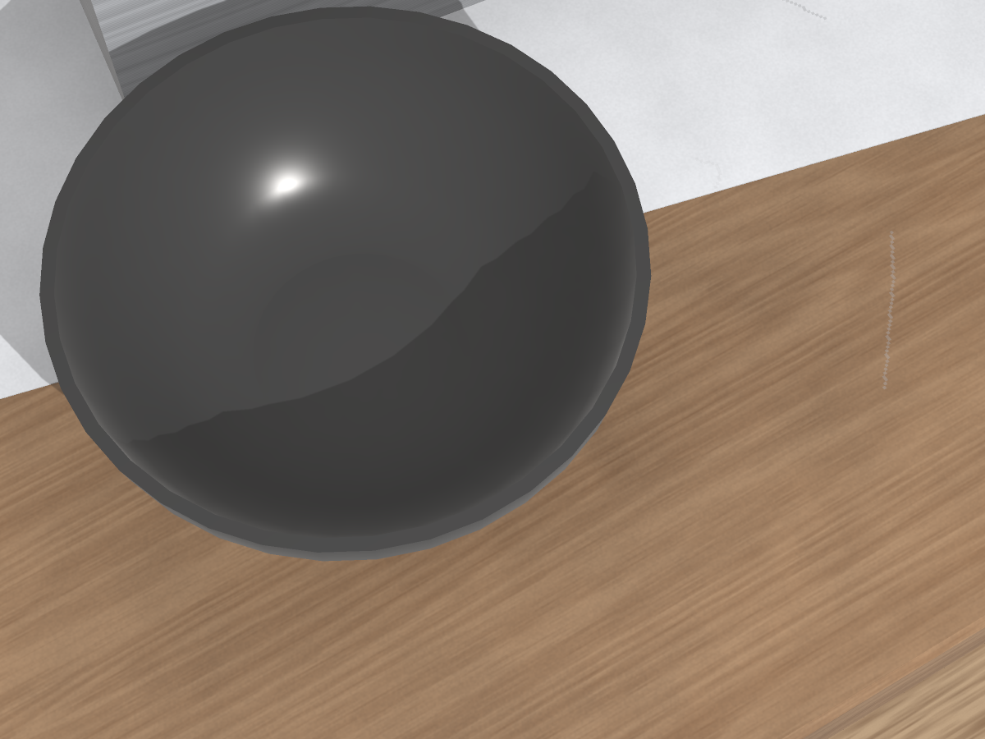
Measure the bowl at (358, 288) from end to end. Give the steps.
Real size ≈ 12.6 cm
Edges: (85, 145), (604, 416)
Size in pixels = √((604 − 85)² + (416 − 145)²) = 585 px
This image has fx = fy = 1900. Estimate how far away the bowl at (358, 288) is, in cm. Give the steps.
Depth = focal length × real size / size in pixels = 1900 × 12.6 / 585 = 40.9 cm
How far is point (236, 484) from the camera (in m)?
0.412
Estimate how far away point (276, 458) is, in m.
0.423
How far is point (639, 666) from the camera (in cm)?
40.9
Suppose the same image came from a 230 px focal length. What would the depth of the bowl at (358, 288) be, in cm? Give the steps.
Depth = focal length × real size / size in pixels = 230 × 12.6 / 585 = 5.0 cm
